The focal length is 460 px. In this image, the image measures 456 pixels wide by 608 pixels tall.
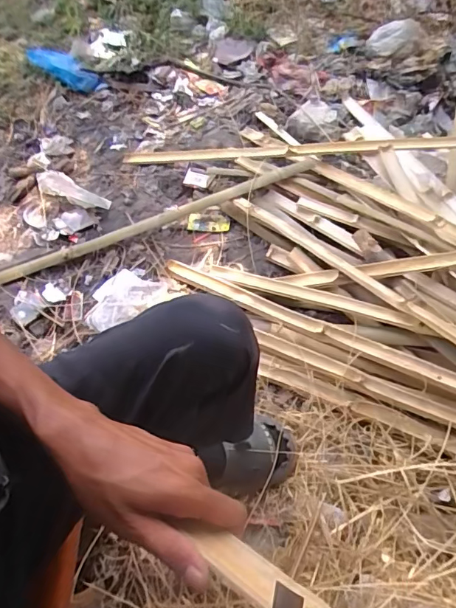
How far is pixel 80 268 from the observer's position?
1.05 metres

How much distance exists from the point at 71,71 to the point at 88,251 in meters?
0.62

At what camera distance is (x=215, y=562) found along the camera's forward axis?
30.7 centimetres

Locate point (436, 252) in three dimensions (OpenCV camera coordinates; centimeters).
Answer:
(45.9, -11.3, 101.7)

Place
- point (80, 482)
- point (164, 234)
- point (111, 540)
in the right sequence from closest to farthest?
point (80, 482), point (111, 540), point (164, 234)

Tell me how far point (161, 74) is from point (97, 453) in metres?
1.33

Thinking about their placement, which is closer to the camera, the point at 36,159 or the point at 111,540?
the point at 111,540

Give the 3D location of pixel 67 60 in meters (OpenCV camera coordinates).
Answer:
(-0.470, -0.714, 1.351)

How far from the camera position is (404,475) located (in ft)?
2.67

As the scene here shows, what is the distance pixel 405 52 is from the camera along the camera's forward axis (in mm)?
1464

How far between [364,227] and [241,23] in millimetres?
893

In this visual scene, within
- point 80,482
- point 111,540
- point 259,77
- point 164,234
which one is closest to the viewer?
point 80,482

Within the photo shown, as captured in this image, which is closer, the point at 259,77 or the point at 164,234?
the point at 164,234

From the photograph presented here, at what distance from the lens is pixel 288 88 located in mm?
1445

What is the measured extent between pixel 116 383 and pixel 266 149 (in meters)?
0.94

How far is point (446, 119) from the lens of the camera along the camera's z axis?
142.5 centimetres

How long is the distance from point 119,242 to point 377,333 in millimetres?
619

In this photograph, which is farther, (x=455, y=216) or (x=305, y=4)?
(x=305, y=4)

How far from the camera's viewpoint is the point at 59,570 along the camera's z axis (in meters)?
0.56

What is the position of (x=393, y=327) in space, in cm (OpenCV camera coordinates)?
(33.8, 4.7, 94.3)

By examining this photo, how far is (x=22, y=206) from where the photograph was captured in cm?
112.7

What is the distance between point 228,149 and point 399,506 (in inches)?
36.32

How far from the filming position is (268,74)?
144.1 cm
